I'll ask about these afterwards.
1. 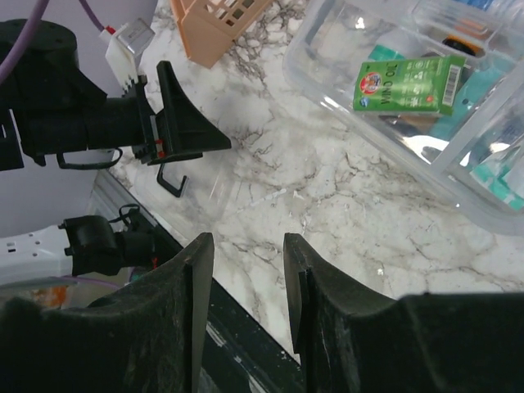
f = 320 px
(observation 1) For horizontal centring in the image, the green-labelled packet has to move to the left.
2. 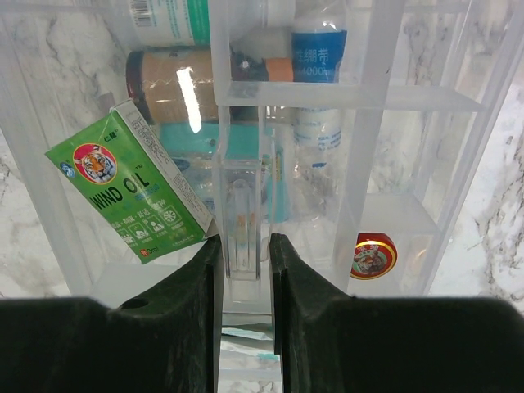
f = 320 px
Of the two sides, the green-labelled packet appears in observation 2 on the left.
